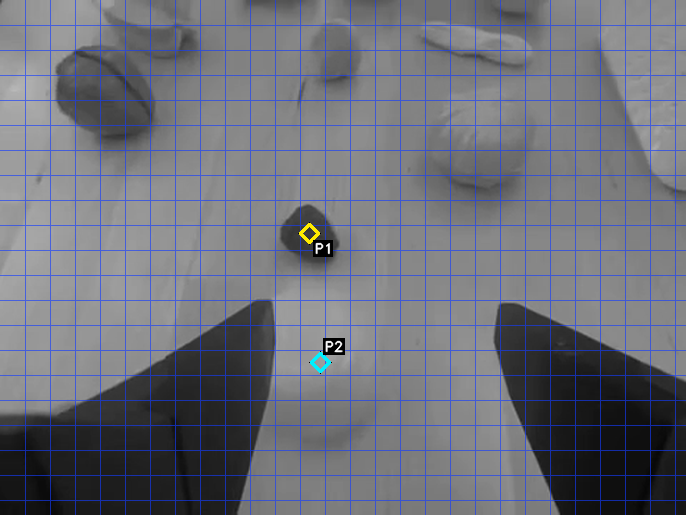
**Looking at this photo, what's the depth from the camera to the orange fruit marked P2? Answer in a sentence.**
It's about 149 mm away.

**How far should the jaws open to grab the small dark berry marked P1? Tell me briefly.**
Roughly 27 mm.

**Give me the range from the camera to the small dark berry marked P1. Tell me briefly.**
Maybe 208 mm.

